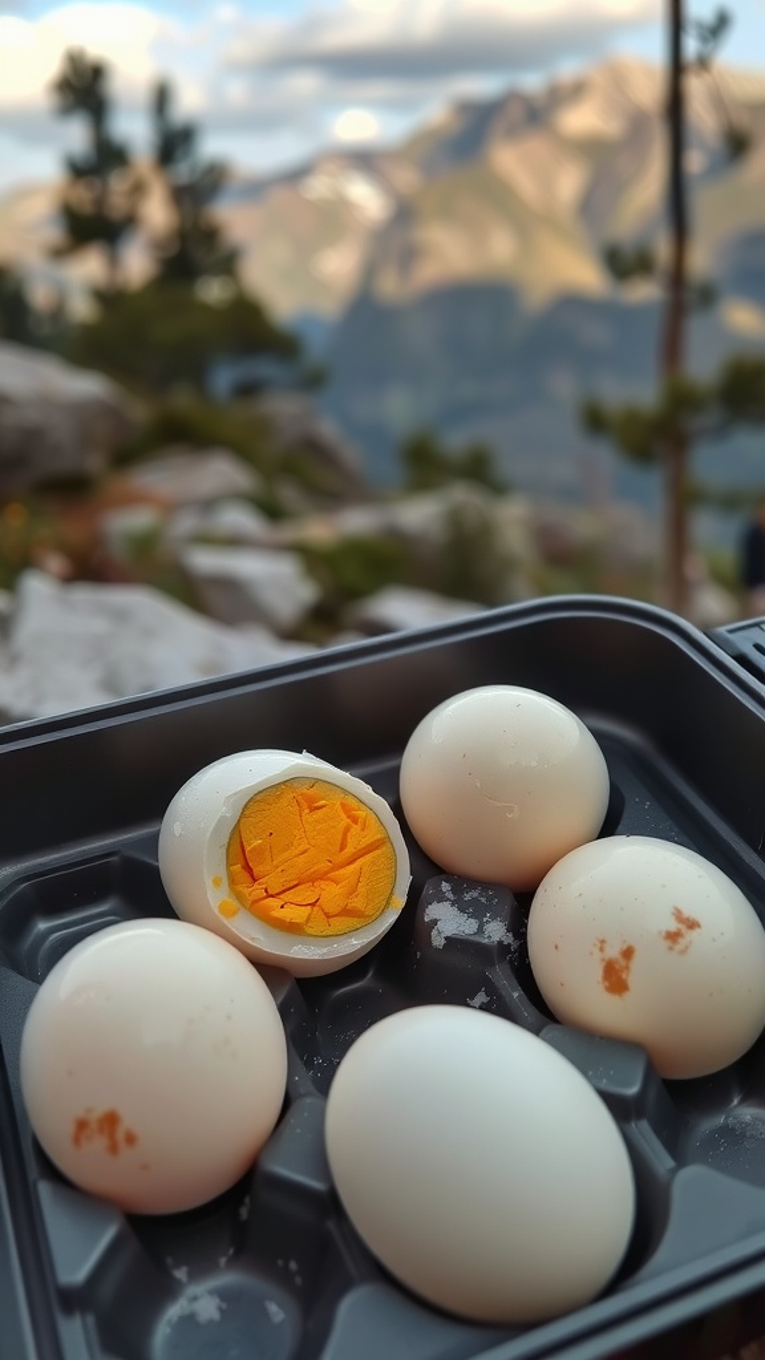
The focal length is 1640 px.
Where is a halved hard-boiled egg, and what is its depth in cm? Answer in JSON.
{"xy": [284, 858], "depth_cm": 29.9}
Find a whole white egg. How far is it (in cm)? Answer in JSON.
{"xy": [480, 1166], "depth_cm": 26.1}
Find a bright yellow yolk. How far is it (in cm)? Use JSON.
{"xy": [311, 859], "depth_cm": 29.9}
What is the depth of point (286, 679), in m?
0.319
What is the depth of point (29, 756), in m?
0.304
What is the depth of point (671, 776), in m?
0.327
